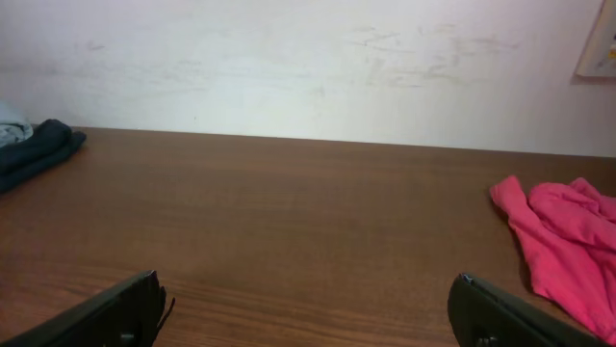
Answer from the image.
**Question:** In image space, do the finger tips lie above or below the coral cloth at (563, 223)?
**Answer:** Below.

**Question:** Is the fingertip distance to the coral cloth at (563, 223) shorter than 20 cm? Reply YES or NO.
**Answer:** NO.

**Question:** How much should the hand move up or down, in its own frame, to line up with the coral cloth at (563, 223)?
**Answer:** Down by 13.2 cm.

